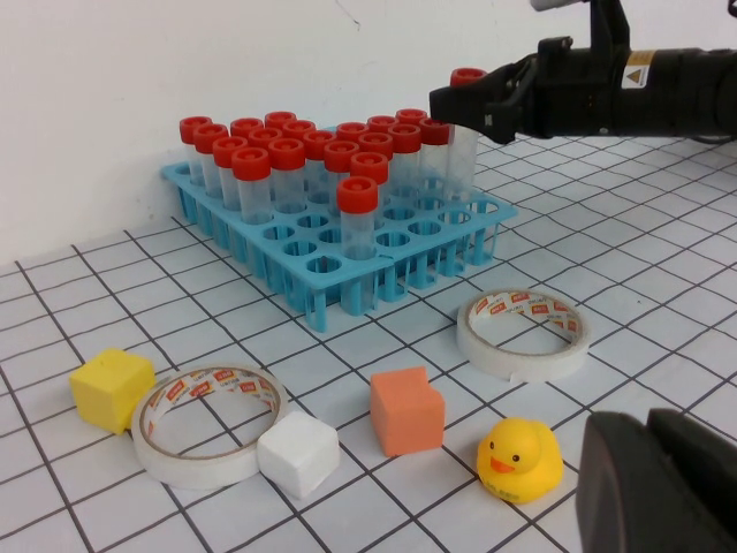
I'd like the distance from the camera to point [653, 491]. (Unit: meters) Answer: 0.087 meters
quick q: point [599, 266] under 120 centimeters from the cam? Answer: Yes
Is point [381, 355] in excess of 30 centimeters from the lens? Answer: Yes
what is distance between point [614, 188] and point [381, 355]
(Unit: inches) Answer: 15.9 inches
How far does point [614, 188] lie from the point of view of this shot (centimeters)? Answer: 77.3 centimeters
